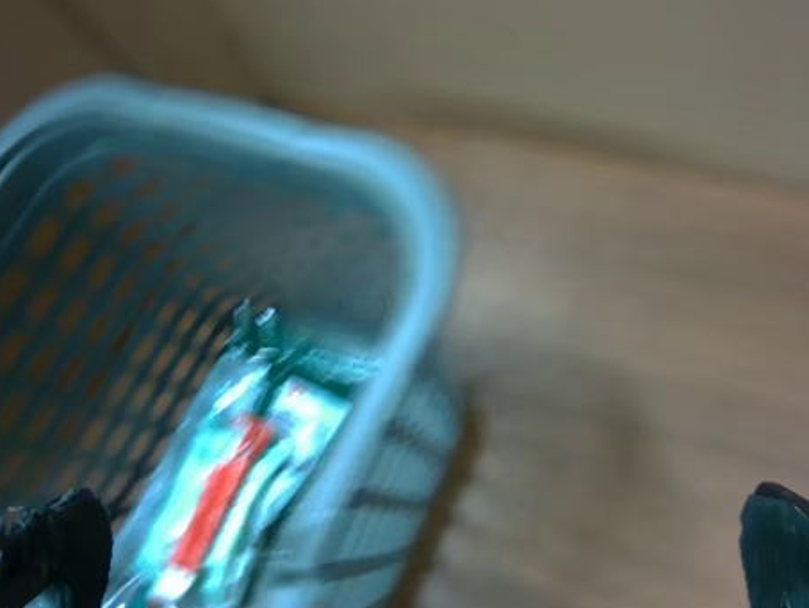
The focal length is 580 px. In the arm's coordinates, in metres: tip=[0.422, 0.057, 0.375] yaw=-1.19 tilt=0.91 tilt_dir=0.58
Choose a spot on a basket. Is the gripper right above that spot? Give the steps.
Basket: pixel (155, 204)
Where the gripper would land: (561, 567)
Error right in the picture ~ -0.253 m
Error up in the picture ~ 0.231 m
Picture right, in the arm's axes = (cos(yaw), sin(yaw)) = (cos(-1.19), sin(-1.19)) = (0.372, -0.928)
Picture up, in the arm's axes = (-sin(yaw), cos(yaw)) = (0.928, 0.372)
Move = error right * picture right + error up * picture up = -0.253 * (0.372, -0.928) + 0.231 * (0.928, 0.372) = (0.120, 0.321) m
Target = tip + move = (0.422, 0.057) + (0.120, 0.321) = (0.542, 0.378) m
Length of the move = sqrt(0.120**2 + 0.321**2) = 0.343 m
Lined up (within 0.02 m)? 0.343 >= 0.02, so no
